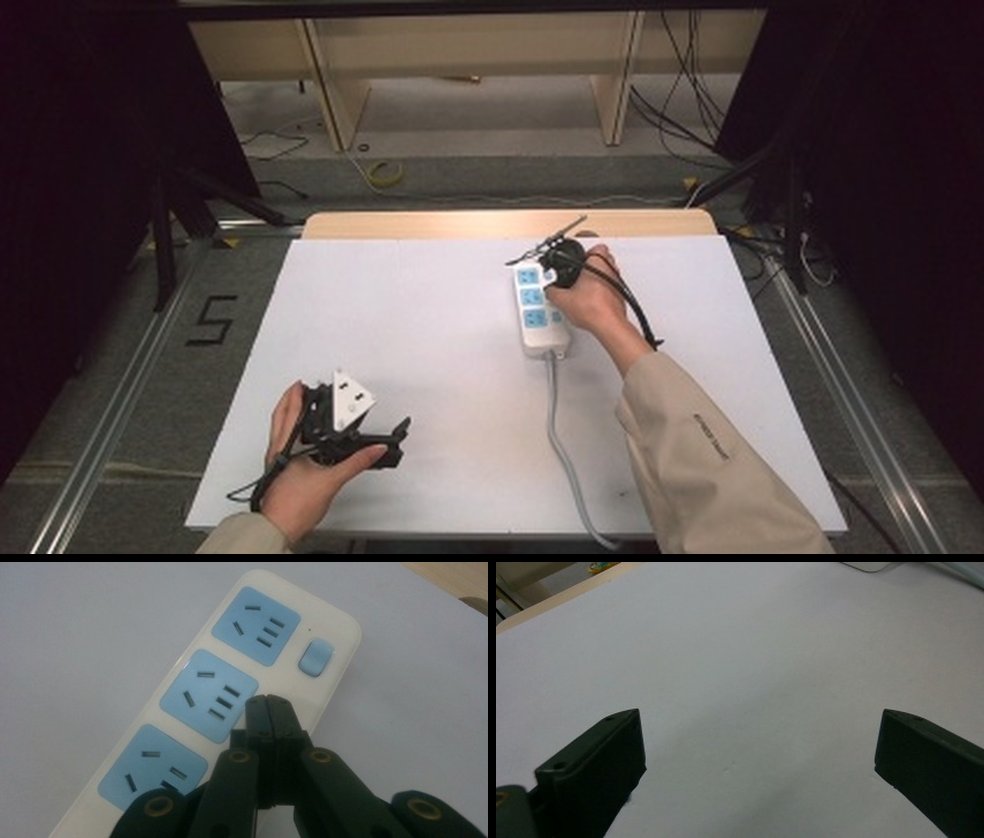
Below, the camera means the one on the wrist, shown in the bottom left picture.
Going straight from the power strip at (321, 700) to the point at (111, 763) covers 4 in.
The depth of the power strip at (321, 700) is 5 in.
The segment joining the point at (62, 642) and the point at (444, 766) has a length of 9 in.
